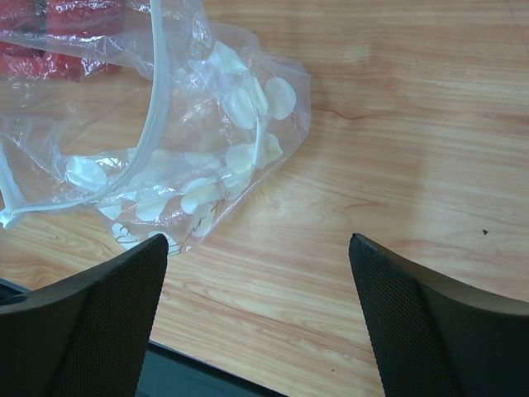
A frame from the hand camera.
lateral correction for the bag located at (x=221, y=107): Left
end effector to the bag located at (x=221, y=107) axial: 10 centimeters
